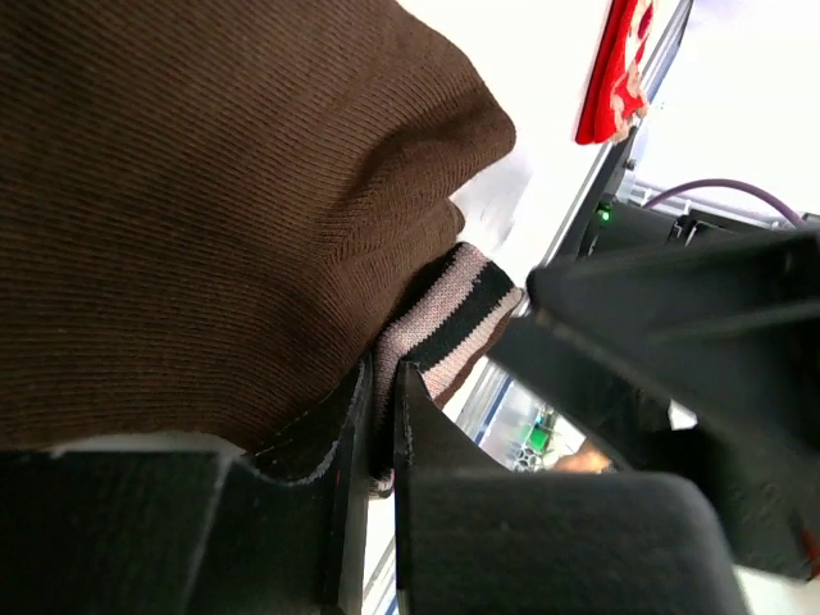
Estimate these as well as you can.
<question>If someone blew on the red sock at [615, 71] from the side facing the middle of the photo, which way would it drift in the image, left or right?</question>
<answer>Right</answer>
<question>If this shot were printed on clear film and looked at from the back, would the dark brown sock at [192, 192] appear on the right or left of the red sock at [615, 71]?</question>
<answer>Right</answer>
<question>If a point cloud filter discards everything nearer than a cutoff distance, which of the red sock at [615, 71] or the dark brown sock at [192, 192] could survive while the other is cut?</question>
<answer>The red sock</answer>
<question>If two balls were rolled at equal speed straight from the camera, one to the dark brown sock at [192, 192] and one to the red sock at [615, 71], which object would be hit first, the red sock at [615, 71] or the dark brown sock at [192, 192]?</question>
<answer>The dark brown sock</answer>
